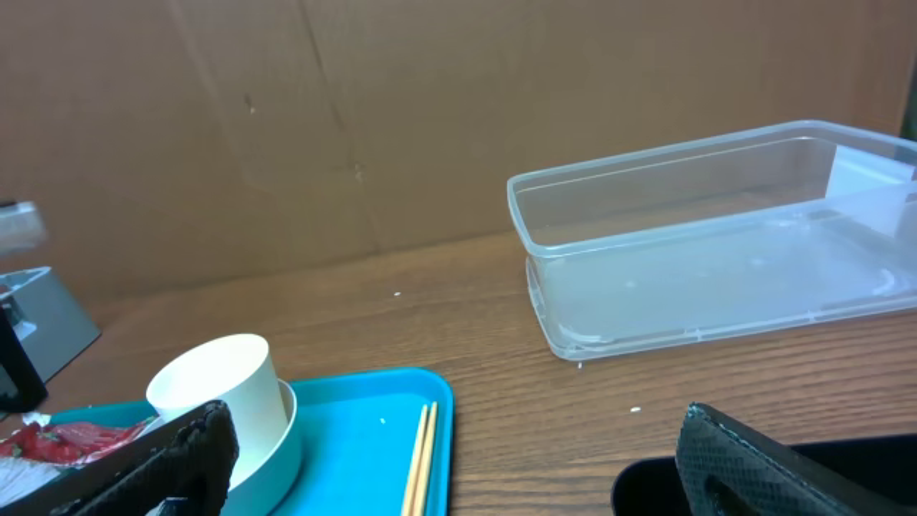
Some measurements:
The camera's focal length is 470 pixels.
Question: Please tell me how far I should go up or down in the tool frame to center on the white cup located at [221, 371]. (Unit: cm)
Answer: down: 12.9 cm

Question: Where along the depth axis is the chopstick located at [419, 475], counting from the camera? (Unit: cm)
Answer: about 29.8 cm

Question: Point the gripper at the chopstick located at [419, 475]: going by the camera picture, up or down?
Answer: down

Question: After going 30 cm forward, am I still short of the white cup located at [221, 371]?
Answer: no

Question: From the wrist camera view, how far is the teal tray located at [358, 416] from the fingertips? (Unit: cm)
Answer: about 29.6 cm

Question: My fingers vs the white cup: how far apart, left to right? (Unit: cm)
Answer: left: 15.8 cm

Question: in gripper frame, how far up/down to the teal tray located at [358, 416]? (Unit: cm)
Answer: down: 19.6 cm

